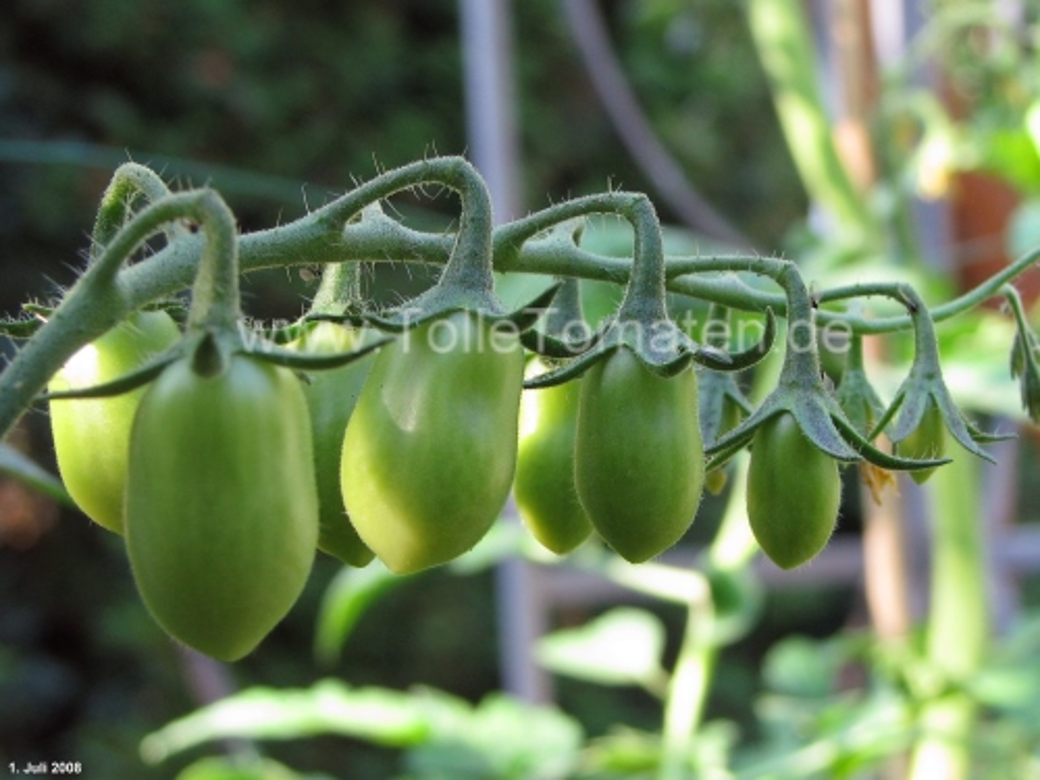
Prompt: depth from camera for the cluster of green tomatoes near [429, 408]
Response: 0.246 meters.

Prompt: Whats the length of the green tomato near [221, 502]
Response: 0.038 meters.

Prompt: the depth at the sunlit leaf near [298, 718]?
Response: 0.522 meters.

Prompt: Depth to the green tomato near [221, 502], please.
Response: 0.230 meters.

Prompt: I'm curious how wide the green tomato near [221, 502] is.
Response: 0.024 meters.

